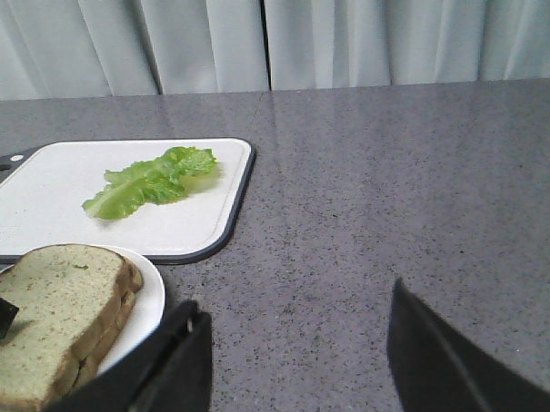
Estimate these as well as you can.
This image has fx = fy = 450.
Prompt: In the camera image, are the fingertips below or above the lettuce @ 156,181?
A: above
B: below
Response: B

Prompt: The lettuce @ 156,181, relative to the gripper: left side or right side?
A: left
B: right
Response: A

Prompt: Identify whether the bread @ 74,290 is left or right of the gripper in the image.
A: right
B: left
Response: B

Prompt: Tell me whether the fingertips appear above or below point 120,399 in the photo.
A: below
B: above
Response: B

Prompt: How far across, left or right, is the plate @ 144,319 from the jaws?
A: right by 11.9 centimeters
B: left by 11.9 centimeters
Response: B

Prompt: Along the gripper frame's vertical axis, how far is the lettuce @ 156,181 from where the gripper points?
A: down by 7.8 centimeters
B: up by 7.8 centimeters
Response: A

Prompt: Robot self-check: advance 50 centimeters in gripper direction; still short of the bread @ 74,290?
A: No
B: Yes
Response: A

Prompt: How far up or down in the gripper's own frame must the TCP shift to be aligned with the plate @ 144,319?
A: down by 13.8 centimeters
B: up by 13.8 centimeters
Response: A

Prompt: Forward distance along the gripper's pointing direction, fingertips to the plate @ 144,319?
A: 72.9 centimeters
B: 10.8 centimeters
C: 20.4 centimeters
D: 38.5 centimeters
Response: C

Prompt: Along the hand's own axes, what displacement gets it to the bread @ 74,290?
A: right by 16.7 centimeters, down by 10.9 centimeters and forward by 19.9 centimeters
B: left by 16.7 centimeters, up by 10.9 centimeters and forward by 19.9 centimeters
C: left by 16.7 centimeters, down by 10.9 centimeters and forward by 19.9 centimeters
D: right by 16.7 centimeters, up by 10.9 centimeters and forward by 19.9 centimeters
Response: C

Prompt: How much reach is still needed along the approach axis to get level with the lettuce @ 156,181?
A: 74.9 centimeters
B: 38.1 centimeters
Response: B

